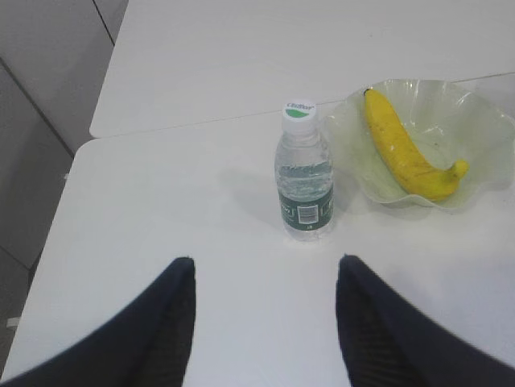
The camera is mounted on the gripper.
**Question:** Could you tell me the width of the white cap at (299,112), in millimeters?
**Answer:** 28 mm

